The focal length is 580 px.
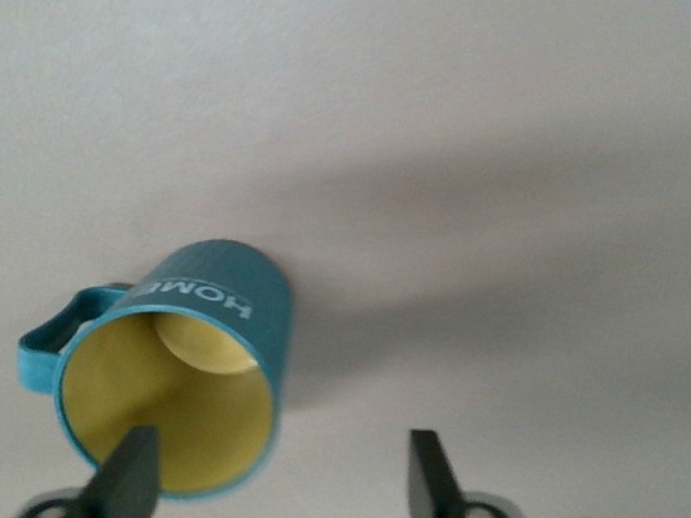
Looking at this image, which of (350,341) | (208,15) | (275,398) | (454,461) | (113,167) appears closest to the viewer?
(275,398)

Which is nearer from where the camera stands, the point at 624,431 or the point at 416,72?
the point at 416,72

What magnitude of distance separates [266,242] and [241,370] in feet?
0.218

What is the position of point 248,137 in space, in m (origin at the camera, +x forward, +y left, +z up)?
(0.274, 0.046, 0.058)

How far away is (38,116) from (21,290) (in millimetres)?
91

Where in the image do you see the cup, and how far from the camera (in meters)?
(182,361), 0.295 meters

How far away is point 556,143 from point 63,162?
23.8 centimetres

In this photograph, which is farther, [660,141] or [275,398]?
[660,141]

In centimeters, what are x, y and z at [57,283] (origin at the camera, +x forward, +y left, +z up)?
(29.6, 14.9, -1.2)

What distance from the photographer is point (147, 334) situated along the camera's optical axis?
283 mm

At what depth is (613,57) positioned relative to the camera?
26.5cm

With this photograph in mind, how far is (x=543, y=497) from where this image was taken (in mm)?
336

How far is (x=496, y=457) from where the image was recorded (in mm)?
327

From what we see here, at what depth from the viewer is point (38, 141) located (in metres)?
0.275

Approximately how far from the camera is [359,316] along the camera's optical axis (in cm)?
30.2

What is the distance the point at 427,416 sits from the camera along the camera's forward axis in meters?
0.319

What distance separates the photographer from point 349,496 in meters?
0.335

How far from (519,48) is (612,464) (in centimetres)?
23.1
